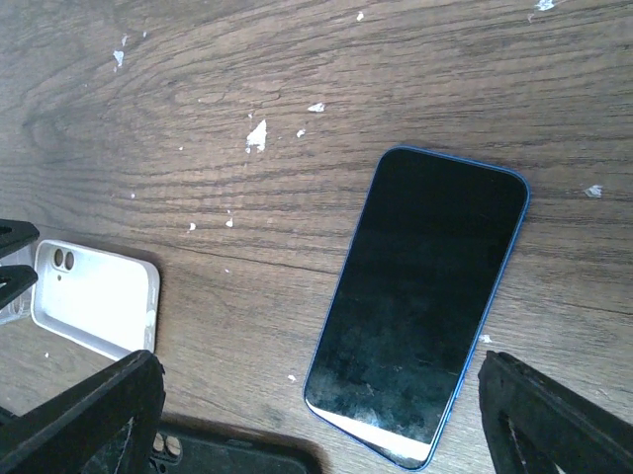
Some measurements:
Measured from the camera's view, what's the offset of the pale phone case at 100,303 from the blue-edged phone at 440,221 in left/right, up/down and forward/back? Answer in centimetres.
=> Left: 23.0cm, down: 6.1cm and forward: 12.9cm.
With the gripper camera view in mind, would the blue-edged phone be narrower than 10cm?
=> Yes.
